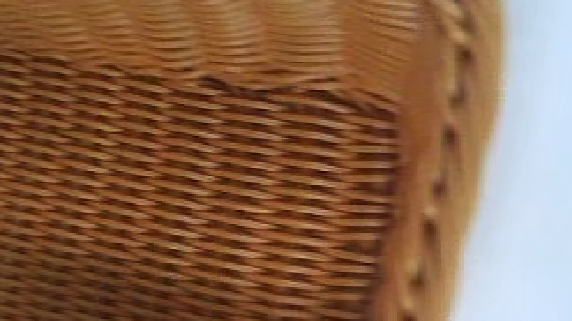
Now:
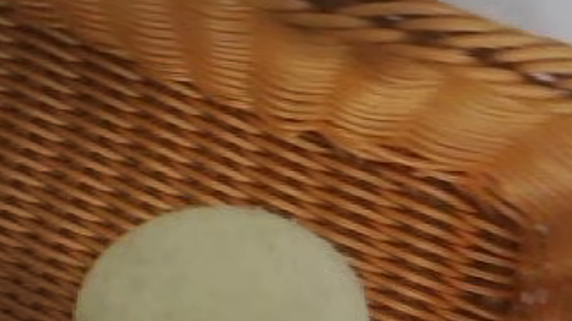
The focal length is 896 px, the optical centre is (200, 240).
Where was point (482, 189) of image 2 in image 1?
[356, 90]
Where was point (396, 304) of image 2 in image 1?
[297, 207]
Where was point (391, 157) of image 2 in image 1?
[273, 81]
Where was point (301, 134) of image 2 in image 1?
[199, 83]
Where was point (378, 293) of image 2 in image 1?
[281, 202]
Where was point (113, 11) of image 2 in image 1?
[21, 12]
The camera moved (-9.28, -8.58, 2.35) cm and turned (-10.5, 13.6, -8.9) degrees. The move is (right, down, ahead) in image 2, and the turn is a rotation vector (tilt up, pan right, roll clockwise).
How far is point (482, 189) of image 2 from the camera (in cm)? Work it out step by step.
Same point in image 1: (356, 90)
Lens distortion: small
Without the rotation = (356, 90) rotated by (10.5, -13.6, 8.9) degrees = (179, -72)
Shift in x = 179 - 482 = -303 px
Pixels from centre = 179 - 200 = -21 px
Depth = (focal length · move right - pixels from centre · move ahead) / shift = (896 · (-9.28) - (-21) · 2.35) / (-303) = (-8314.88 - (-49.35)) / (-303) = -8265.53 / (-303) = 27.3 cm
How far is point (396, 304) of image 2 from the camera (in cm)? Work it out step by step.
Same point in image 1: (297, 207)
Lens distortion: small
Without the rotation = (297, 207) rotated by (10.5, -13.6, 8.9) degrees = (100, 38)
Shift in x = 100 - 396 = -296 px
Pixels from centre = 100 - 200 = -100 px
Depth = (focal length · move right - pixels from centre · move ahead) / shift = (896 · (-9.28) - (-100) · 2.35) / (-296) = (-8314.88 - (-235)) / (-296) = -8079.88 / (-296) = 27.3 cm
